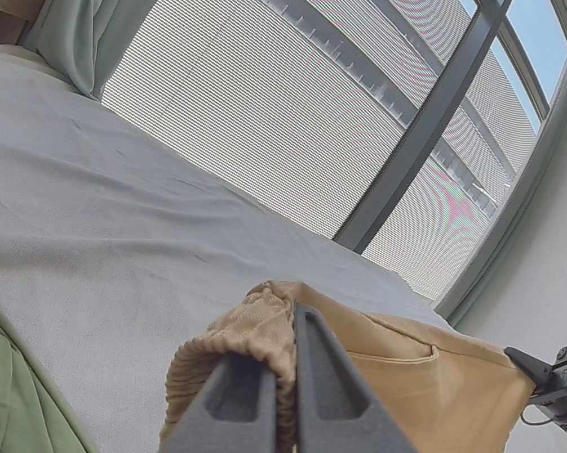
Does the camera see the spot at <193, 97> at a greater distance than the spot at <360, 135>?
A) Yes B) No
B
The spot at <473, 135> is how far from the camera?
A) 1475 mm B) 2381 mm
A
The spot at <118, 34> is how far from the camera?
A) 696 mm B) 1028 mm C) 1520 mm
A
Depth of the spot at <127, 37> from the viewer?
A) 717 mm B) 386 mm
A
Depth of the spot at <248, 181> from the viewer?
A) 773 mm B) 313 mm C) 1214 mm D) 492 mm
C
Tell me the distance from the viewpoint to the spot at <68, 315>.
A) 220 mm B) 48 mm C) 103 mm D) 23 mm
A
